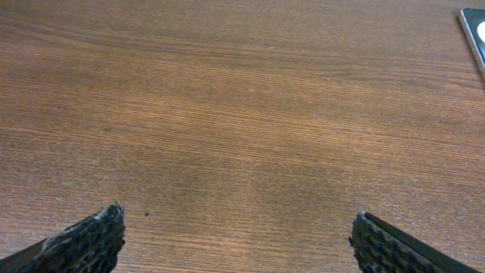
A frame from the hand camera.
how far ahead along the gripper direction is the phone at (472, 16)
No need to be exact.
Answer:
26 centimeters or so.
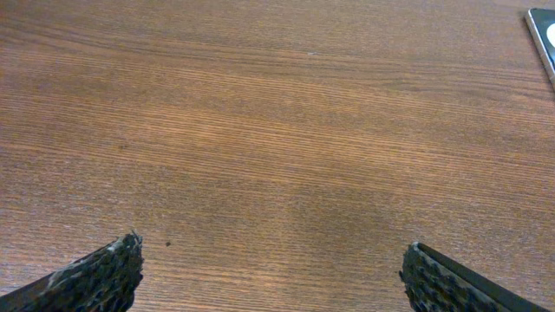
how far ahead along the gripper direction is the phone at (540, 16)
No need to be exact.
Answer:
26 centimeters or so.
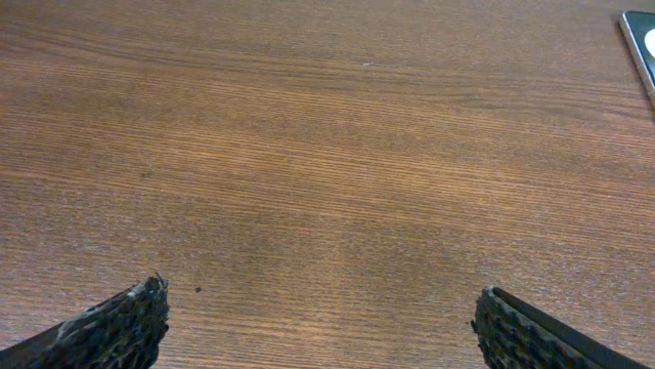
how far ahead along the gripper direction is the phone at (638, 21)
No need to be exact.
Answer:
26 centimeters or so.
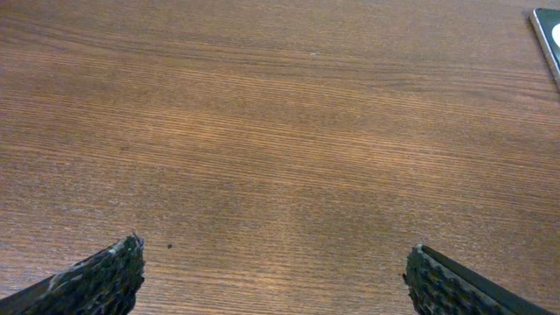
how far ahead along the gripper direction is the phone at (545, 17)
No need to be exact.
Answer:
26 centimeters or so.
